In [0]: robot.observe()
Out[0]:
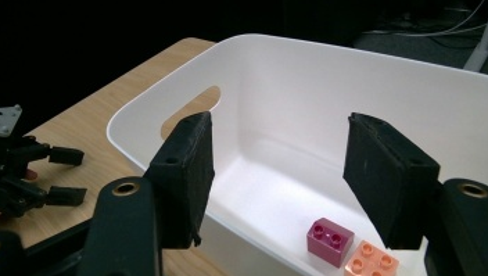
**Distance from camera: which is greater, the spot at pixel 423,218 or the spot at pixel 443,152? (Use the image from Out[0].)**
The spot at pixel 443,152.

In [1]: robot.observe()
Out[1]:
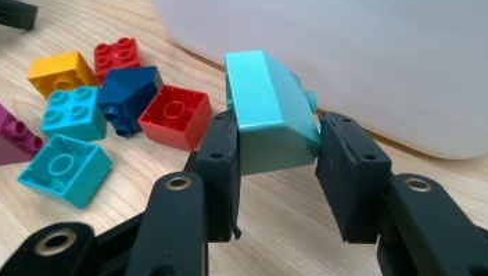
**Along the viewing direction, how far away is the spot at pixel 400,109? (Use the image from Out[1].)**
Roughly 14.4 centimeters.

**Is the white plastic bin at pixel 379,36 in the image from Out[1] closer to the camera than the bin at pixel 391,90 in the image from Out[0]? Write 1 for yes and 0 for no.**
1

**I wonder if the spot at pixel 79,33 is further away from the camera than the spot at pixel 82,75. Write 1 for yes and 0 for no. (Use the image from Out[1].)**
1

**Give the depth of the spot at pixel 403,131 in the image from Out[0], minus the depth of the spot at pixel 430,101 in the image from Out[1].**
12.7 centimeters.

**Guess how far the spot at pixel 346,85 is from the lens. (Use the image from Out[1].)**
Roughly 15.4 centimeters.

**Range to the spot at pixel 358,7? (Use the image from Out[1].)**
Roughly 11.7 centimeters.

